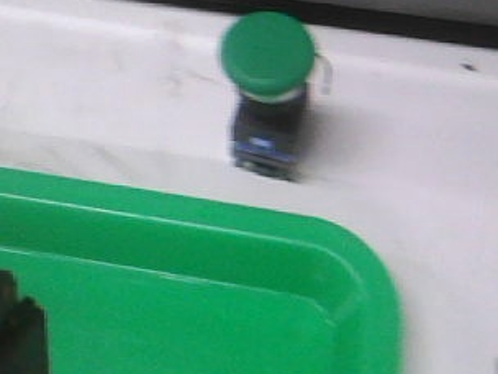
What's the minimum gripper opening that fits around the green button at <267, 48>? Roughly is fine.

35 mm.

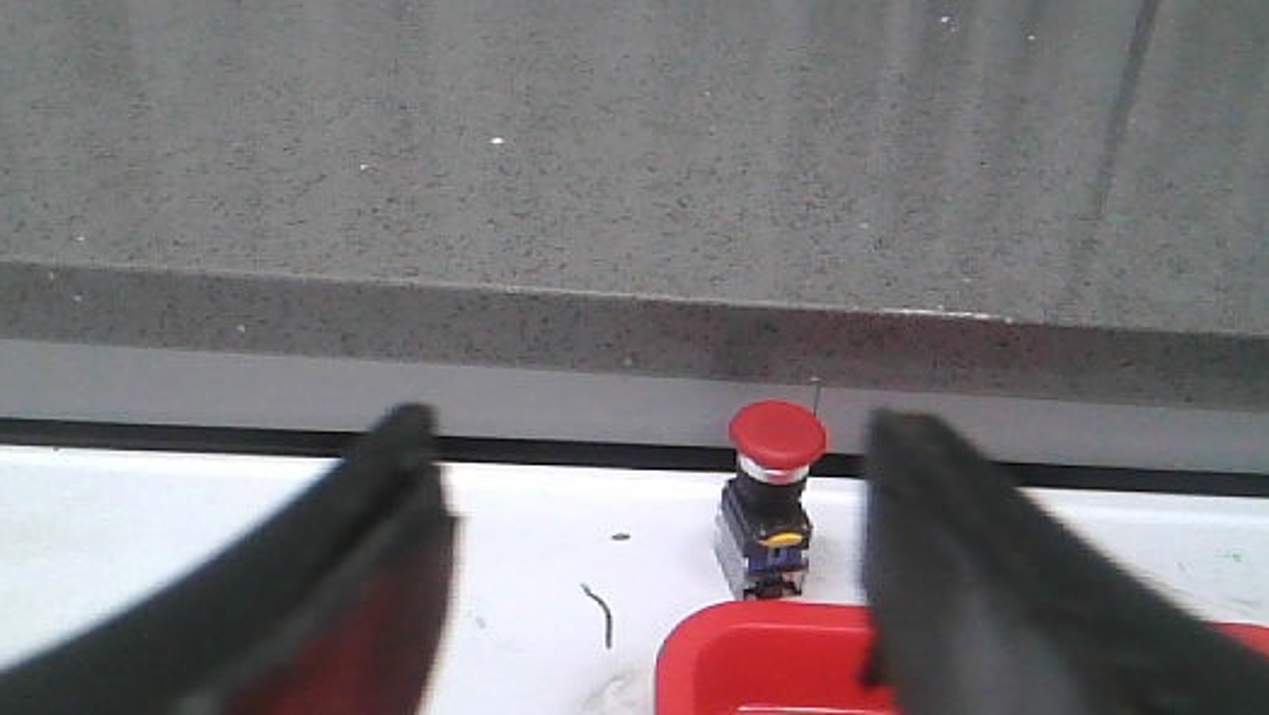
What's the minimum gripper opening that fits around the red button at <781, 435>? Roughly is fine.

38 mm.

